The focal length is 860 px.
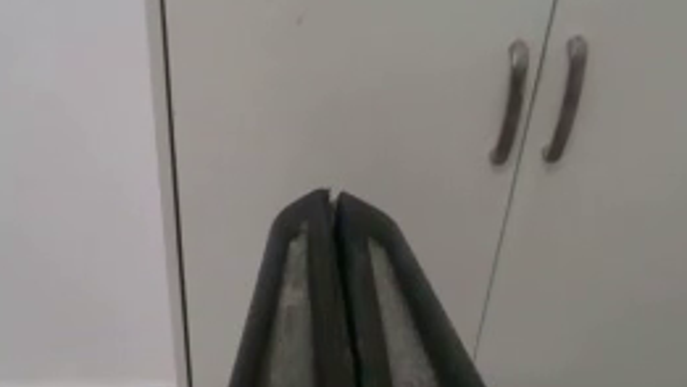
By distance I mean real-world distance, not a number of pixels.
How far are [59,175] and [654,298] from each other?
0.68m

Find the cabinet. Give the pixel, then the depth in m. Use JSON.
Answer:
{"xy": [556, 169], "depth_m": 0.726}

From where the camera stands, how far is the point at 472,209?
73.6cm

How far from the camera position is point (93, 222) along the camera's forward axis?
1079 millimetres

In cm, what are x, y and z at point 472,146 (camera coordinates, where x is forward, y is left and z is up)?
(69.6, -9.8, 3.6)

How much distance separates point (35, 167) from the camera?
1.02 m

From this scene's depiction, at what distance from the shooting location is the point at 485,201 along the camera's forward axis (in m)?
0.73

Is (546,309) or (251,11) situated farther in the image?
(546,309)

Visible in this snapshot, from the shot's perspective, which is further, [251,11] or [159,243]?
[159,243]

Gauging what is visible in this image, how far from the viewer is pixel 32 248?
109.4cm

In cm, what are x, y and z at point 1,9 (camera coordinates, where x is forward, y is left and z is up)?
(90.7, 36.6, 19.6)

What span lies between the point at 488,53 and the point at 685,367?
0.44 m

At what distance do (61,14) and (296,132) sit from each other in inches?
15.57

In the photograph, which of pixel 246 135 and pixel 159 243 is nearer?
pixel 246 135

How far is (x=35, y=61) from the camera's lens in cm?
94.5

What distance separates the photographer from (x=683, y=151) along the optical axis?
731 mm

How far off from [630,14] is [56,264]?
0.78 meters

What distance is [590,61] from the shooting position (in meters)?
0.67
